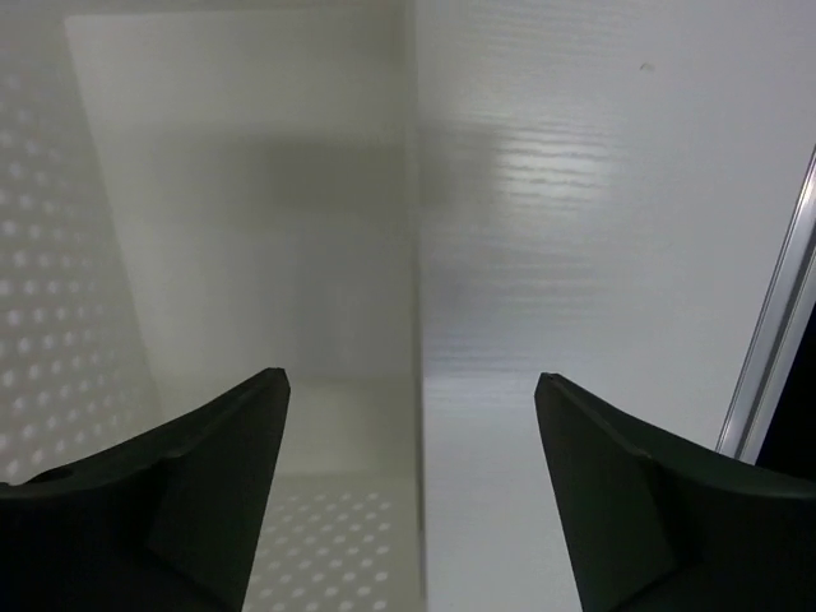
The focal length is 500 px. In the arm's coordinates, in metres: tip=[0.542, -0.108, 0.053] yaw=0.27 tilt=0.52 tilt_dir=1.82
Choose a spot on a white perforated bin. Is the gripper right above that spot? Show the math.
White perforated bin: pixel (205, 216)
Going straight down, the gripper lands at: (407, 314)
Error right in the picture: about -0.077 m
Error up in the picture: about 0.041 m
Picture right, in the arm's axes = (cos(yaw), sin(yaw)) = (cos(0.27), sin(0.27)) = (0.964, 0.267)
Picture up, in the arm's axes = (-sin(yaw), cos(yaw)) = (-0.267, 0.964)
Move = error right * picture right + error up * picture up = -0.077 * (0.964, 0.267) + 0.041 * (-0.267, 0.964) = (-0.085, 0.019) m
Target = tip + move = (0.542, -0.108) + (-0.085, 0.019) = (0.457, -0.089) m
Length of the move = sqrt((-0.085)^2 + 0.019^2) = 0.087 m
Lined up (within 0.02 m)? 0.087 >= 0.02, so no
